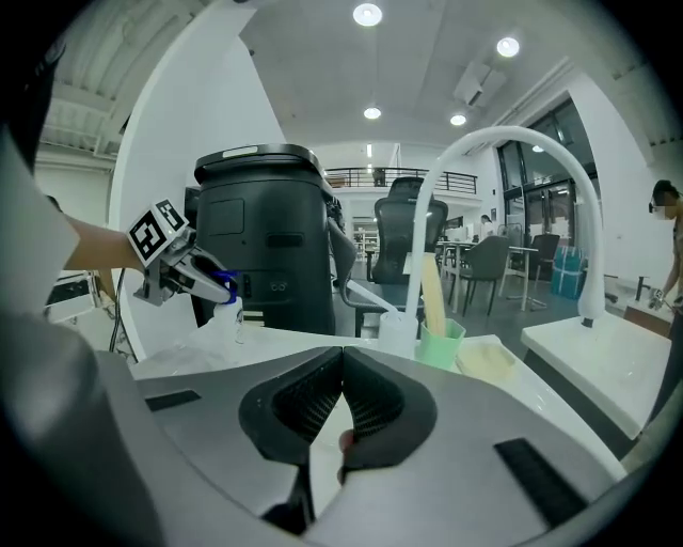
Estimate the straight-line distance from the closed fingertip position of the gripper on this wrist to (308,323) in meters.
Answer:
0.527

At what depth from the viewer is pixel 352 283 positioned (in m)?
0.213

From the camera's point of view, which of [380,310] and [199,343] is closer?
[199,343]

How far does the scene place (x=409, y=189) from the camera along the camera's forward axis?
0.971 m

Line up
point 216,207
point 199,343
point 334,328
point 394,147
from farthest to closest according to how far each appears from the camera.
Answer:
point 394,147 → point 334,328 → point 216,207 → point 199,343

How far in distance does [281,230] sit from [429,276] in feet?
1.540

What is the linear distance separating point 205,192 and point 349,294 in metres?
0.762

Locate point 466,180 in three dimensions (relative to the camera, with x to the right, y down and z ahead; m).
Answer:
(4.426, -3.157, 4.480)

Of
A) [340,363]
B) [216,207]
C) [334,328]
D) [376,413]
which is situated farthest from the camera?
[334,328]

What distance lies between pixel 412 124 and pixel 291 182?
6.036 metres

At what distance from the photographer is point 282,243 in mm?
528

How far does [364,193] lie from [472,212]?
156.20 inches

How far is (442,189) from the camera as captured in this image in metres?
4.781

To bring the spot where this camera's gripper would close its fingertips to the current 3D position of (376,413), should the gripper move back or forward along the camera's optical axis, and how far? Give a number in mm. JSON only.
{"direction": "back", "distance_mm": 39}

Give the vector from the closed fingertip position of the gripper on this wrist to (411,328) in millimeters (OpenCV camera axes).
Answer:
(103, 30, 100)

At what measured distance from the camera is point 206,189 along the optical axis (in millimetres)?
476

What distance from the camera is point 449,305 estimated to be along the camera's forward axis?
165.0 centimetres

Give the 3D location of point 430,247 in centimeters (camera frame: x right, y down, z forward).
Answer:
(62.4, -15.1, 105.6)

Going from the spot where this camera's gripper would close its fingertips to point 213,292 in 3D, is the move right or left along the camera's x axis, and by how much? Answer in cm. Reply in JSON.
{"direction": "left", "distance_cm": 19.3}

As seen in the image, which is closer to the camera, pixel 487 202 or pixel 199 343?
pixel 199 343

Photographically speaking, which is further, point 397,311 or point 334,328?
point 334,328

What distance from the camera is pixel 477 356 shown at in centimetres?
23.4

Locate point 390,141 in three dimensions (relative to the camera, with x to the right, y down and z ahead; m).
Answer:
(1.653, -4.423, 4.650)

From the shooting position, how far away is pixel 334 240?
0.687m

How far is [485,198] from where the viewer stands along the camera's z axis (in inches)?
161.38

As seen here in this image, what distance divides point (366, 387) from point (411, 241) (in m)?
1.109

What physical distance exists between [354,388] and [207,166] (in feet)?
2.402
